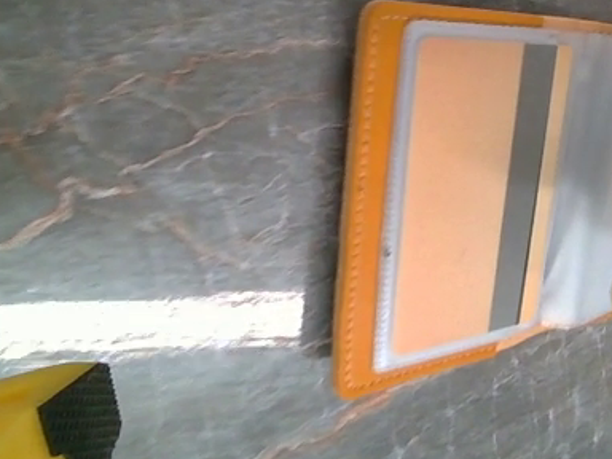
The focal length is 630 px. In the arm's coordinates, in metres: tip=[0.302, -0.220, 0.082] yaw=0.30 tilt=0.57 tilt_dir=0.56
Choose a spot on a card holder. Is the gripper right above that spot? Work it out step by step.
Card holder: at (520, 141)
Spot straight below the gripper: (231, 232)
Error right in the image ≈ 0.080 m
Error up in the image ≈ 0.012 m
Image right, in the arm's axes = (cos(yaw), sin(yaw)) = (cos(0.30), sin(0.30)) = (0.955, 0.296)
Image up, in the arm's axes = (-sin(yaw), cos(yaw)) = (-0.296, 0.955)
Move = error right × image right + error up × image up = 0.080 × (0.955, 0.296) + 0.012 × (-0.296, 0.955) = (0.073, 0.035) m
Target = tip + move = (0.302, -0.220) + (0.073, 0.035) = (0.375, -0.185) m
Distance to move = √(0.073² + 0.035²) = 0.081 m
Lined up (within 0.02 m)? 0.081 ≥ 0.02, so no
